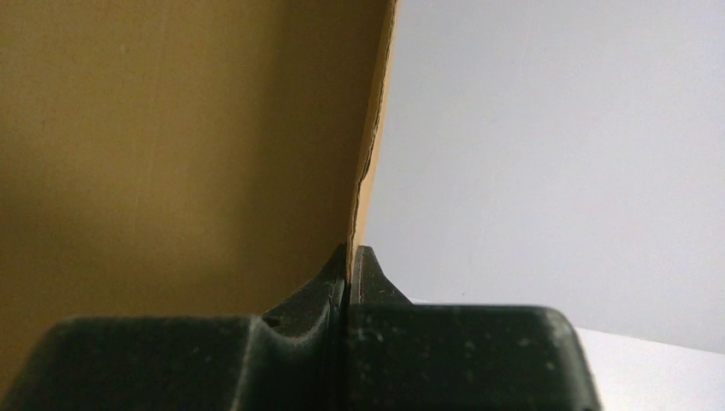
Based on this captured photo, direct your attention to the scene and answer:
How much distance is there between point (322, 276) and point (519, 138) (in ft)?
1.846

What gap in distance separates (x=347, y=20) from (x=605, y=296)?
78.1 cm

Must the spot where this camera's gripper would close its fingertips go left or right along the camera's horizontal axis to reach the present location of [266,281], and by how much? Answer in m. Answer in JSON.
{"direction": "left", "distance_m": 0.039}

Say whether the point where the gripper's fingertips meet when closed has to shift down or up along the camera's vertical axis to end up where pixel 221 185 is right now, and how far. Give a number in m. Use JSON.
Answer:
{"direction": "up", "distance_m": 0.027}

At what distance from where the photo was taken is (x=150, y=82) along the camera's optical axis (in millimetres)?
161

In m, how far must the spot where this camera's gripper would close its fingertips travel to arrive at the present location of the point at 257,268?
0.046

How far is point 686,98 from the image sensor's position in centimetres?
51.0

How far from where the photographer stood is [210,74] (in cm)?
16.0

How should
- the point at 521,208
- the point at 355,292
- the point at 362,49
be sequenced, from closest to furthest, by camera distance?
the point at 355,292 → the point at 362,49 → the point at 521,208

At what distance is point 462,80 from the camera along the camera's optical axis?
0.561 meters

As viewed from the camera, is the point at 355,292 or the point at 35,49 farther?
the point at 35,49

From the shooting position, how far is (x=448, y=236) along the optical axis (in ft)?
2.370

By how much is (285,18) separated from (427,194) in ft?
1.800

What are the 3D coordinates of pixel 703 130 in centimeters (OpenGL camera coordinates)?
(48.0, 10.5, -52.8)

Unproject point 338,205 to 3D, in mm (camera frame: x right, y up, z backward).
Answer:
(-13, -1, -159)

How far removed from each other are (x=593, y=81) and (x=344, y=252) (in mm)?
549

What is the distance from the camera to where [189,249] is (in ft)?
0.536

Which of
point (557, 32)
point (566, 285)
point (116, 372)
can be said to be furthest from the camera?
point (566, 285)

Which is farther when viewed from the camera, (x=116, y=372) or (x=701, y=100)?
(x=701, y=100)

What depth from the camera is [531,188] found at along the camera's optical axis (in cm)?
63.2

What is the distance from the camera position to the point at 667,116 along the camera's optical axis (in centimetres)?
52.8

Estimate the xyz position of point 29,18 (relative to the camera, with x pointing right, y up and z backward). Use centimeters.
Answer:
(-15.9, 8.7, -17.2)

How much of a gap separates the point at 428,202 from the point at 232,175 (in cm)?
55.7

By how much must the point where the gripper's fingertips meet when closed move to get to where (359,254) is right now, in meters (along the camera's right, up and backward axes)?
(0.003, 0.002, 0.026)

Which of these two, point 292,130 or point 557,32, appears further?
point 557,32

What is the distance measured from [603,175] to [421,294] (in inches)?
16.82

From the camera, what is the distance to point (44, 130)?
0.163 m
